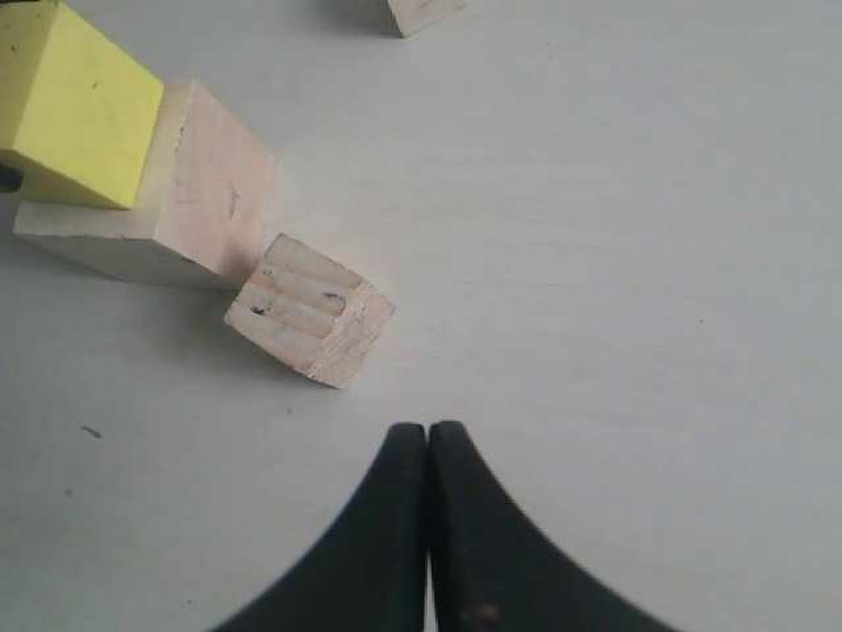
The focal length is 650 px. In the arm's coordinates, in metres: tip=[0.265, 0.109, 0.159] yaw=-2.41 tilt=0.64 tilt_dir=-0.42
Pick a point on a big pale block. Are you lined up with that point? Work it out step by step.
Big pale block: at (194, 223)
Going straight down, the gripper lands at: (528, 452)
Offset right in the image ≈ -0.147 m
Offset up in the image ≈ 0.101 m
Image right, in the arm's axes = (cos(yaw), sin(yaw)) = (cos(-2.41), sin(-2.41)) = (-0.744, -0.668)
Image up, in the arm's axes = (-sin(yaw), cos(yaw)) = (0.668, -0.744)
Move = offset right * image right + offset up * image up = -0.147 * (-0.744, -0.668) + 0.101 * (0.668, -0.744) = (0.177, 0.023) m
Target = tip + move = (0.265, 0.109) + (0.177, 0.023) = (0.442, 0.132) m
Length of the move = sqrt(0.177^2 + 0.023^2) = 0.178 m
Lined up (within 0.02 m)? 0.178 >= 0.02, so no
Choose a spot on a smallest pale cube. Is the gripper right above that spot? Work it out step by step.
Smallest pale cube: at (305, 308)
Going straight down, the gripper lands at: (528, 452)
Offset right in the image ≈ -0.091 m
Offset up in the image ≈ 0.060 m
Image right, in the arm's axes = (cos(yaw), sin(yaw)) = (cos(-2.41), sin(-2.41)) = (-0.744, -0.668)
Image up, in the arm's axes = (-sin(yaw), cos(yaw)) = (0.668, -0.744)
Move = offset right * image right + offset up * image up = -0.091 * (-0.744, -0.668) + 0.060 * (0.668, -0.744) = (0.108, 0.016) m
Target = tip + move = (0.265, 0.109) + (0.108, 0.016) = (0.373, 0.125) m
Length of the move = sqrt(0.108^2 + 0.016^2) = 0.109 m
Lined up (within 0.02 m)? 0.109 >= 0.02, so no
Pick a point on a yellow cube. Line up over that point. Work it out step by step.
Yellow cube: at (80, 104)
Going straight down, the gripper lands at: (528, 452)
Offset right in the image ≈ -0.157 m
Offset up in the image ≈ 0.129 m
Image right, in the arm's axes = (cos(yaw), sin(yaw)) = (cos(-2.41), sin(-2.41)) = (-0.744, -0.668)
Image up, in the arm's axes = (-sin(yaw), cos(yaw)) = (0.668, -0.744)
Move = offset right * image right + offset up * image up = -0.157 * (-0.744, -0.668) + 0.129 * (0.668, -0.744) = (0.203, 0.009) m
Target = tip + move = (0.265, 0.109) + (0.203, 0.009) = (0.468, 0.118) m
Length of the move = sqrt(0.203^2 + 0.009^2) = 0.203 m
Lined up to begin with (within 0.02 m)? 0.203 >= 0.02, so no
